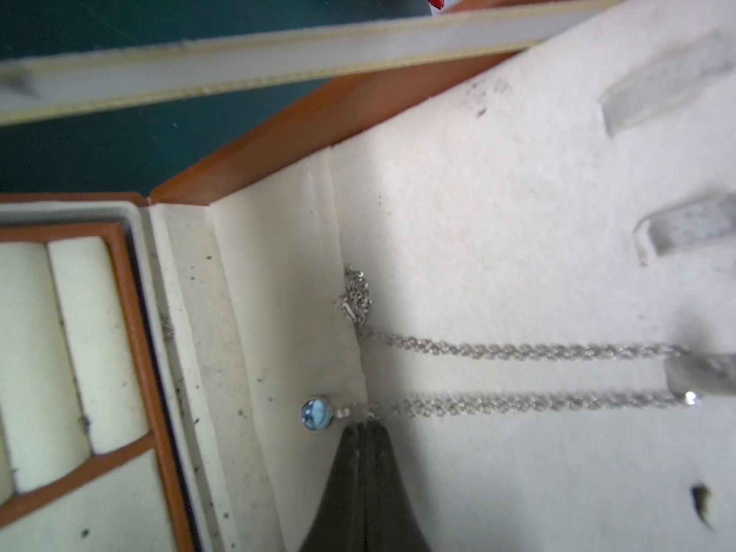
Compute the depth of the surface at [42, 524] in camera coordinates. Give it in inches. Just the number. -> 2.9
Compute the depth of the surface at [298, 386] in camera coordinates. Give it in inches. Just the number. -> 4.3
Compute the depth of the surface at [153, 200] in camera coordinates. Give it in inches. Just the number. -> 3.9
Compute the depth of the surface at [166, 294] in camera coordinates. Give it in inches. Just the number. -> 4.0
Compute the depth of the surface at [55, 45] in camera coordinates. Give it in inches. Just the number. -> 5.4
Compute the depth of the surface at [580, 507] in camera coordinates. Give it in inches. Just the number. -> 3.0
